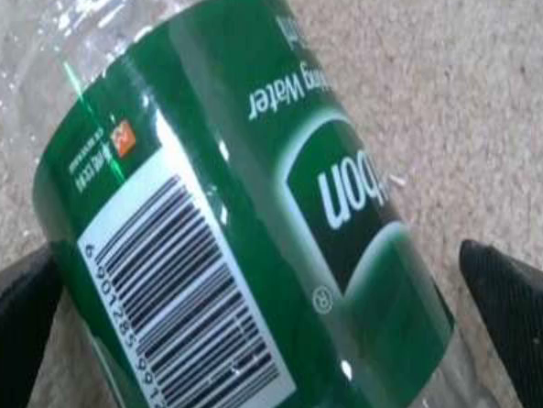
Looking through the camera, the spot at pixel (281, 20) is about 4 inches away.
The photo places the spot at pixel (247, 406) at a depth of 3 inches.
Between the spot at pixel (380, 231) and the spot at pixel (383, 124), the more distant from the lens is the spot at pixel (383, 124).
Out of the spot at pixel (261, 67) and the spot at pixel (386, 149), closest to the camera is the spot at pixel (261, 67).
